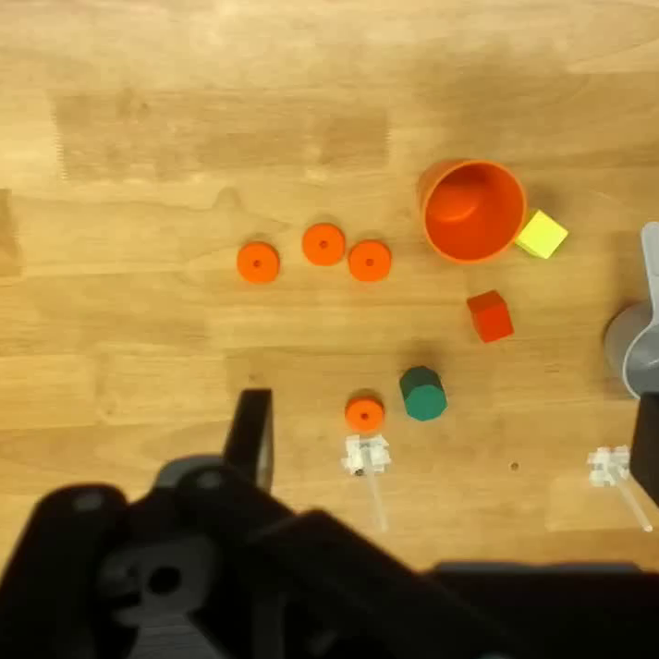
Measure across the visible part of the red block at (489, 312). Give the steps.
Physical size ≈ 4.4 cm
Opposite edges: (483, 293), (498, 340)
Size in the image = √((498 − 483)² + (340 − 293)²) = 49 px
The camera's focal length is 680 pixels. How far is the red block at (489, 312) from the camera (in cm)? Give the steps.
Distance = focal length × physical size ÷ size in the image = 680 × 4.4 ÷ 49 = 61.1 cm
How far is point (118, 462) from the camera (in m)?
0.67
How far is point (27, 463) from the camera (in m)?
0.67
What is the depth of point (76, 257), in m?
0.59
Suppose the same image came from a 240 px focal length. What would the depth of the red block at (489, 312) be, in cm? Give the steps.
Distance = focal length × physical size ÷ size in the image = 240 × 4.4 ÷ 49 = 21.6 cm
